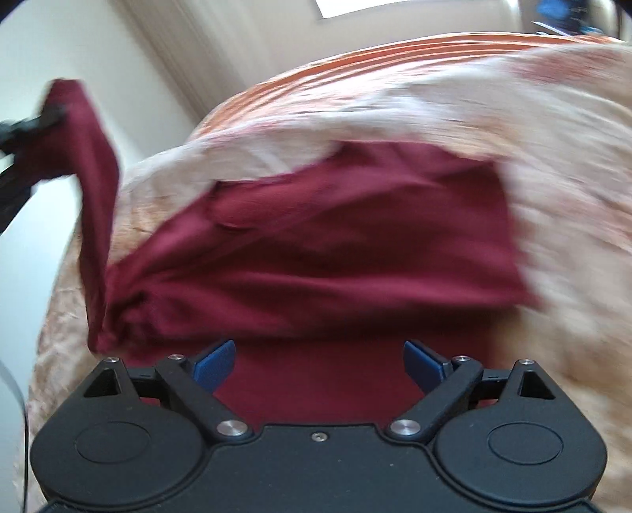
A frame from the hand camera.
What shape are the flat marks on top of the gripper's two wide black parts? Round
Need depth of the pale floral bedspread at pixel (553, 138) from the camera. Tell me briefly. It's roughly 9.3in from the lens.
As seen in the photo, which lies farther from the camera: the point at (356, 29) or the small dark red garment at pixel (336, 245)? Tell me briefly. The point at (356, 29) is further away.
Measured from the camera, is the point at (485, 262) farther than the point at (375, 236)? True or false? false
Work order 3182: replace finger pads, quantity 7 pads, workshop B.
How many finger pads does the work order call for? The work order calls for 7 pads.
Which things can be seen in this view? Garment, patterned bedspread, black gripper, another black device, cable
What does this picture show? A black gripper with two blue-padded fingers is in front of a dark red garment on a pale patterned bedspread, while another black device at the left holds up part of the garment.
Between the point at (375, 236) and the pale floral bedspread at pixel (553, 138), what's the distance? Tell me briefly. Best guess: 10.1in.
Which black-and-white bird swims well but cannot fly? A penguin
